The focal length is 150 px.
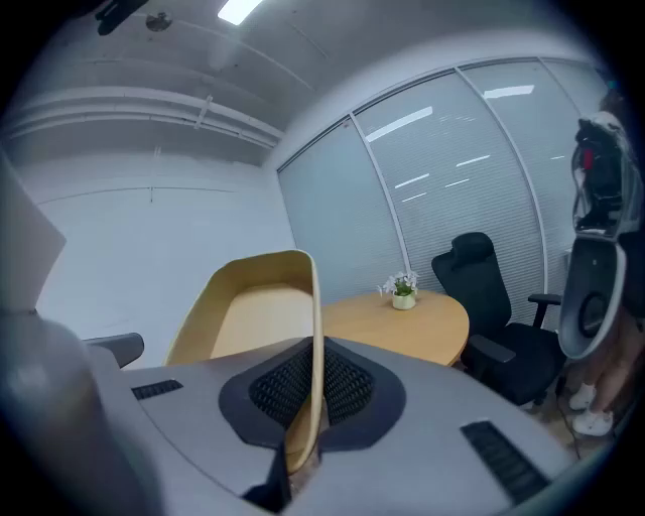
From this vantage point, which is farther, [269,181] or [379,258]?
[269,181]

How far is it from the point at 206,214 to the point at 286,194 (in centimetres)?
84.9

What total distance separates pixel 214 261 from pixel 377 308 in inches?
49.65

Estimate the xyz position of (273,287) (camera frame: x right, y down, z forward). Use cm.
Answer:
(-5.2, 3.0, 15.8)

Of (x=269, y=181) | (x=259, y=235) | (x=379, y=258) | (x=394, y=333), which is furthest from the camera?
(x=269, y=181)

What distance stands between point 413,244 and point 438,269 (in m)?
0.331

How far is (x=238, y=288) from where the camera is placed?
0.496 feet

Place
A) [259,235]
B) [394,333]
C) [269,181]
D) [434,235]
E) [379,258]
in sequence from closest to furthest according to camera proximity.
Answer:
[394,333]
[434,235]
[379,258]
[259,235]
[269,181]

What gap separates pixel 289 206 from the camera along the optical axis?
1.594 m

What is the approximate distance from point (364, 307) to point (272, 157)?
1.885m

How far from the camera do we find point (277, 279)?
0.157 m

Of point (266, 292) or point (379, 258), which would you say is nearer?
point (266, 292)

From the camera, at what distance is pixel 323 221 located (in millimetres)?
1406

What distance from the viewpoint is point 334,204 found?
51.85 inches

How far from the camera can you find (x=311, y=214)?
4.789 ft

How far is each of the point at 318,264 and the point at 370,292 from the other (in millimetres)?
577

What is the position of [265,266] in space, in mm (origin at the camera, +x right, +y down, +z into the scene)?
(-58, 7, 151)

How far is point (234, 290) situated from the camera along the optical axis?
0.149m

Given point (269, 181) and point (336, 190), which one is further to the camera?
point (269, 181)

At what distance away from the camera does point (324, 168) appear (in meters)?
1.303

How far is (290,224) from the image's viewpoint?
162.8 cm

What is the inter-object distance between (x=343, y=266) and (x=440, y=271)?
0.804 metres

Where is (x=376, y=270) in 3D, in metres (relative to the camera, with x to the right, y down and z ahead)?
(0.447, 0.090, 1.216)
